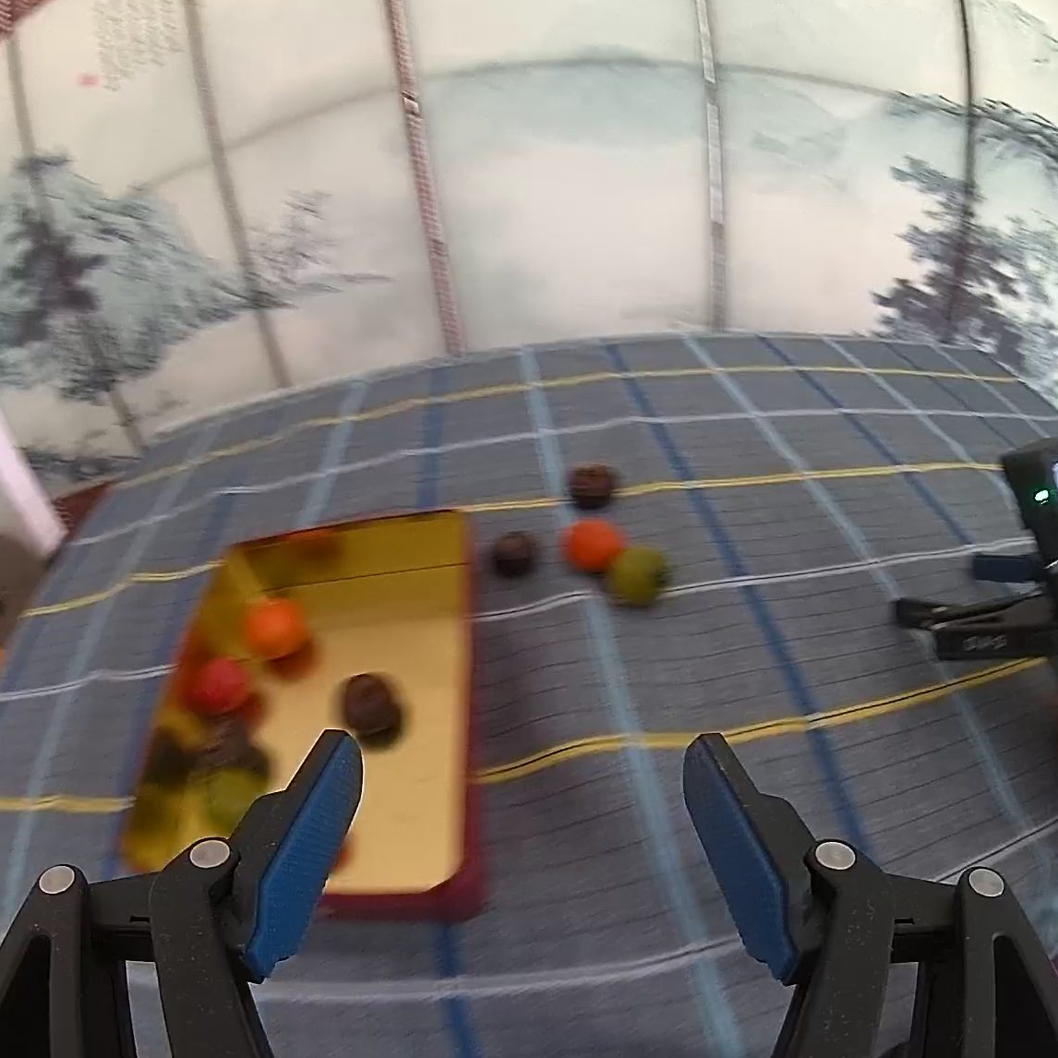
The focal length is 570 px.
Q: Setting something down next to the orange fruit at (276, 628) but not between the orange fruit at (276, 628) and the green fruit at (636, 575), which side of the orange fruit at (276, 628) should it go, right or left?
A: left
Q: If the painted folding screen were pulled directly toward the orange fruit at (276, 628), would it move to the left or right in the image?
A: left
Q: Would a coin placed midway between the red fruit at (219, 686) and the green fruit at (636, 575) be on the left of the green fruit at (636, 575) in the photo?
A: yes
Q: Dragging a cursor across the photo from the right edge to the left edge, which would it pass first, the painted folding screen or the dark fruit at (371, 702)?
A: the painted folding screen
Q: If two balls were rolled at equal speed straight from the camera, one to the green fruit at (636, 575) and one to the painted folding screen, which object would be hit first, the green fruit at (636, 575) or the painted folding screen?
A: the green fruit
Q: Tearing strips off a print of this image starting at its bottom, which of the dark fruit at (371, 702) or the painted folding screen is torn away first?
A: the dark fruit
